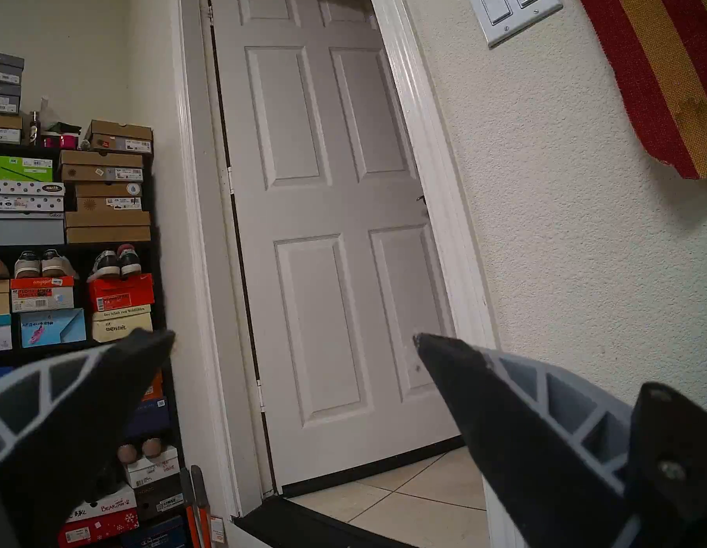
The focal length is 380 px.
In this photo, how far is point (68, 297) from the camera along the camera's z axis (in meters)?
1.111

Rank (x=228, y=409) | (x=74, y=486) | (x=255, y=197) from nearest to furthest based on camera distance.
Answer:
(x=74, y=486)
(x=228, y=409)
(x=255, y=197)

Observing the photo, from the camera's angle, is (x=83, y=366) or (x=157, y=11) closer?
(x=83, y=366)

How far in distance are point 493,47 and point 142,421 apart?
1.478 m

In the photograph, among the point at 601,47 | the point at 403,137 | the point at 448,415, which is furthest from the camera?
the point at 403,137

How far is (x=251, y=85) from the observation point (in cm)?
131.1

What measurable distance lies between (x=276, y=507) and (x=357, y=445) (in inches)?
12.33

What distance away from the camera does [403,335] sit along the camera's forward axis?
135.6cm

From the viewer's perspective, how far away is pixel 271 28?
137.2 centimetres

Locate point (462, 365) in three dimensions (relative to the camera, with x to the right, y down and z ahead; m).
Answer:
(0.027, 0.022, 0.096)

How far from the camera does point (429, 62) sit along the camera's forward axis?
596 millimetres

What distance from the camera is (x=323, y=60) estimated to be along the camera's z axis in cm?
142.5

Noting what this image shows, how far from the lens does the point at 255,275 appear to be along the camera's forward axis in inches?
48.34

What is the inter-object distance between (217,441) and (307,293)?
54.5 centimetres

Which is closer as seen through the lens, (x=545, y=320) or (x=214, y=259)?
(x=545, y=320)

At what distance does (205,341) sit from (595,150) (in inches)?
42.97

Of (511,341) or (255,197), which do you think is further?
(255,197)

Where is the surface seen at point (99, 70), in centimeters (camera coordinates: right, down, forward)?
(-121.7, -98.5, 153.5)

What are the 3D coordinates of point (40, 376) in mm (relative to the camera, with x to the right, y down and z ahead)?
(-63, 22, 66)

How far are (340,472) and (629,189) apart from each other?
1131mm

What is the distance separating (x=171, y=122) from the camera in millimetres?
1286

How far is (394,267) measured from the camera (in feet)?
4.536

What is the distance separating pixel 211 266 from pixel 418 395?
2.684 ft
